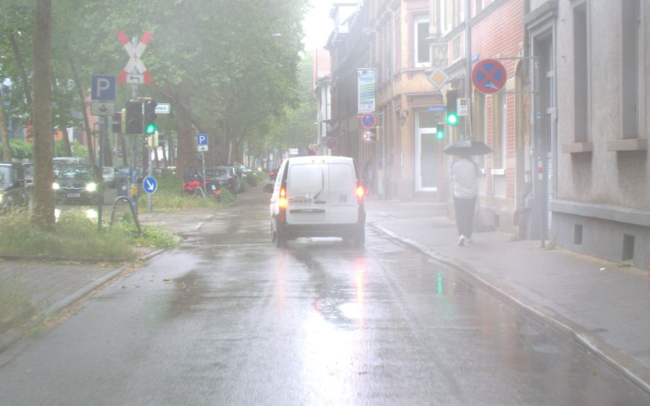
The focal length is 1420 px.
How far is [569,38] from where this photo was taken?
2308 cm

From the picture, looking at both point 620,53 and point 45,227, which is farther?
point 45,227

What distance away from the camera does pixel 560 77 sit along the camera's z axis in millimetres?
25078

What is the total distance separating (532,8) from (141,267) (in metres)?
9.82

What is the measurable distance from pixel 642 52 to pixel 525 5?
30.0 ft

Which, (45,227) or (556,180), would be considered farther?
(556,180)

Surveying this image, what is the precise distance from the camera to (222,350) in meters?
11.8

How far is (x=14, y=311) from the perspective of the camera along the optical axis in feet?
41.5

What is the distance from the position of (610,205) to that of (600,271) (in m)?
2.05

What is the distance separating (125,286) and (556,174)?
8302 millimetres

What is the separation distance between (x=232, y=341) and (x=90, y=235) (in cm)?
1022

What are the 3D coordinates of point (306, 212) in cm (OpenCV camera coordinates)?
(-36, 19, 2699)

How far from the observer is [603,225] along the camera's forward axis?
66.9 feet

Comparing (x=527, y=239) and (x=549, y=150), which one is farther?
(x=527, y=239)

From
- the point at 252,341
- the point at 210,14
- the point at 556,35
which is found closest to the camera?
the point at 252,341

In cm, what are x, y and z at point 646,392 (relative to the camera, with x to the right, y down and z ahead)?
(222, 130, 977)

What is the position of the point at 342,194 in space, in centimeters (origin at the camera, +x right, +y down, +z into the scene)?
(34, -16, 2718)

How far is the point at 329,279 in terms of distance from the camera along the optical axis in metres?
27.1

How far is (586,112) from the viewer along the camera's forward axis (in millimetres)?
21731

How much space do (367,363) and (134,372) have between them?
189 cm

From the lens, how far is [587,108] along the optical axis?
21714mm

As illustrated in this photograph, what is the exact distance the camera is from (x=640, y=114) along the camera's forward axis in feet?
61.0

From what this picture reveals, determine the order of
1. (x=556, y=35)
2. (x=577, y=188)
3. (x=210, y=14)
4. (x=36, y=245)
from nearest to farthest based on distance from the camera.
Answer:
(x=36, y=245), (x=577, y=188), (x=556, y=35), (x=210, y=14)
